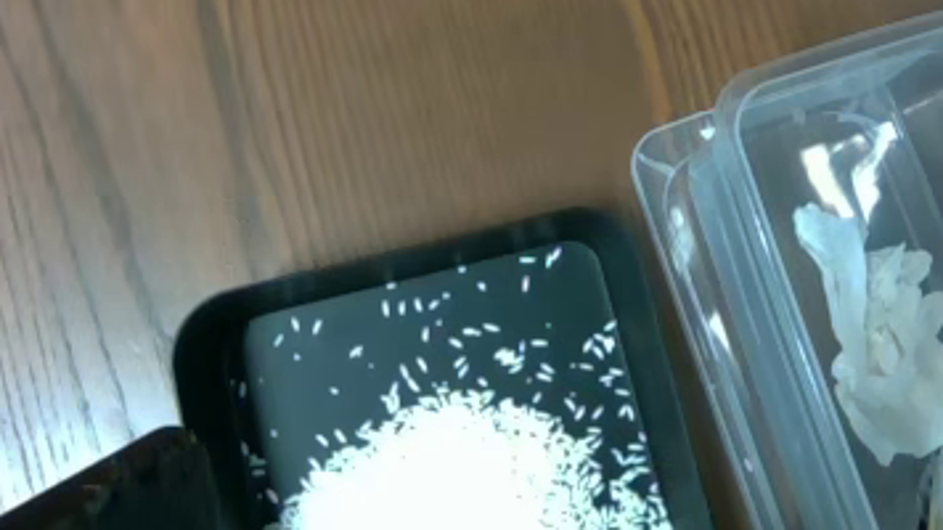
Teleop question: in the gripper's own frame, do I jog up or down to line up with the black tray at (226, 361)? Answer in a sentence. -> In the tool frame, pointing straight at the black tray at (226, 361) requires the gripper to move down.
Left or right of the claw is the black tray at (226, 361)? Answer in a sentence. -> For alignment with the black tray, the direction of travel is left.
